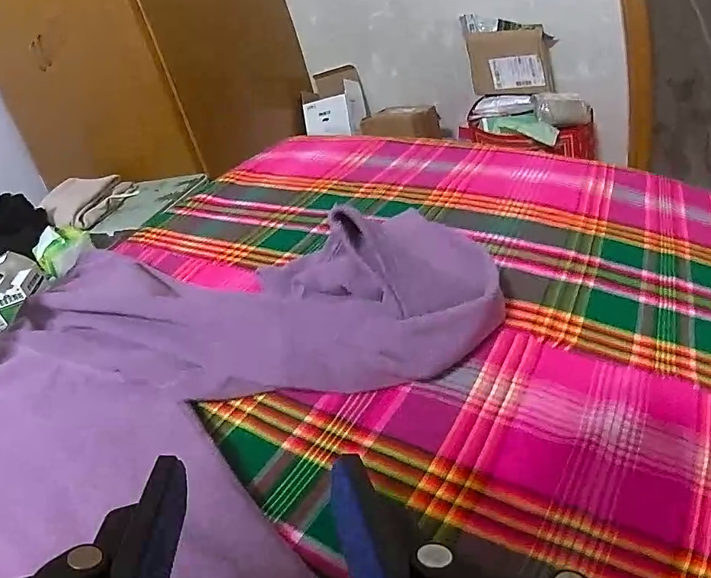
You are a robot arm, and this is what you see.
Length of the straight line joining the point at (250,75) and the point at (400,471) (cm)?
The Euclidean distance from the point at (250,75) to the point at (400,471) measures 118.8 cm.
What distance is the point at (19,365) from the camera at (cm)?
Along the camera's viewing axis, the point at (19,365) is 32.2 cm out.
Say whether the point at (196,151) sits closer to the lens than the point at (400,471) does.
no
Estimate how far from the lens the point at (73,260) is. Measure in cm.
The distance between the lens and the point at (73,260) is 77.5 cm.
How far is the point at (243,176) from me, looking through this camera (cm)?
The z-distance from the camera to the point at (243,176) is 57.6 cm.
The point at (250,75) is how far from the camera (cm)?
The estimated depth of the point at (250,75) from the camera is 115.4 cm.
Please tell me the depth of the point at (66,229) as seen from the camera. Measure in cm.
From the lens, the point at (66,229) is about 83.2 cm away.
